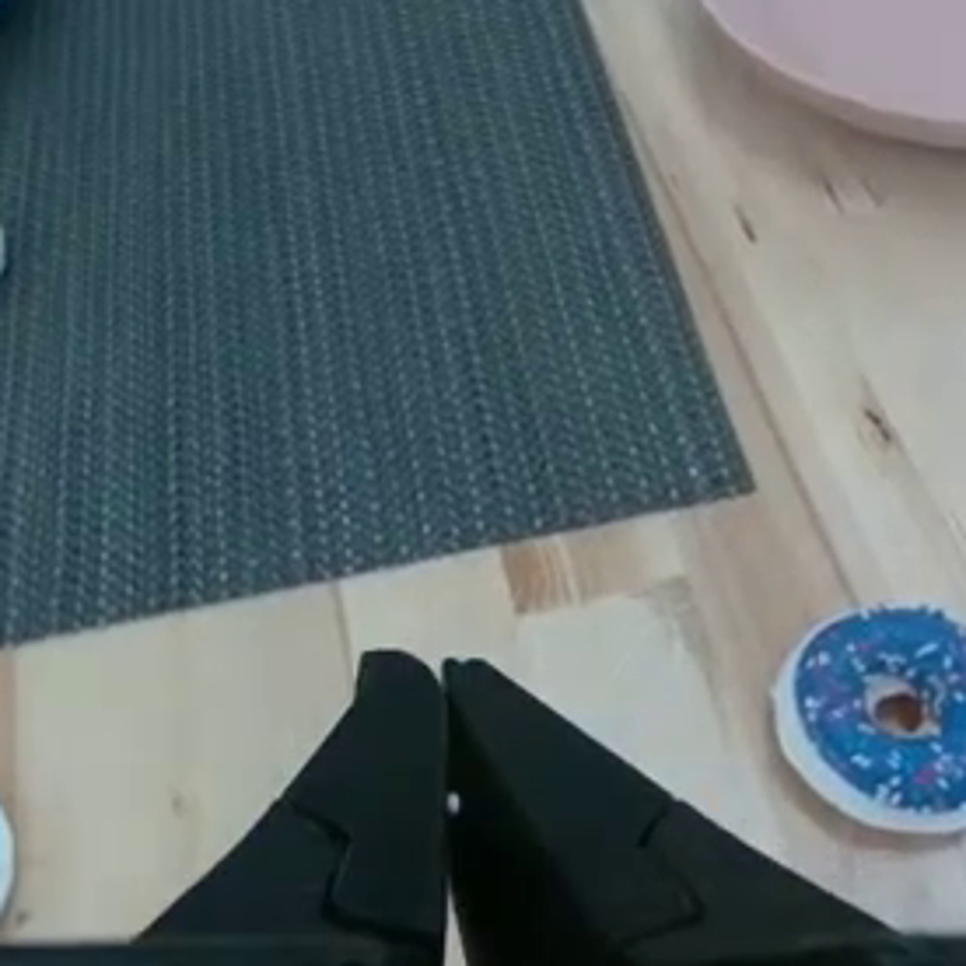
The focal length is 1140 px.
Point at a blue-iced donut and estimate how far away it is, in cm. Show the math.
Location: (904, 729)
Edge pixels: (903, 607), (903, 827)
Size in the image = 827 − 607 = 220 px
Physical size ≈ 4.8 cm
Depth = focal length × physical size / size in the image = 1140 × 4.8 / 220 = 24.9 cm
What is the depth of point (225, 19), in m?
0.449
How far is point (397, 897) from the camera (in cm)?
6.2
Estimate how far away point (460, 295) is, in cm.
34.6
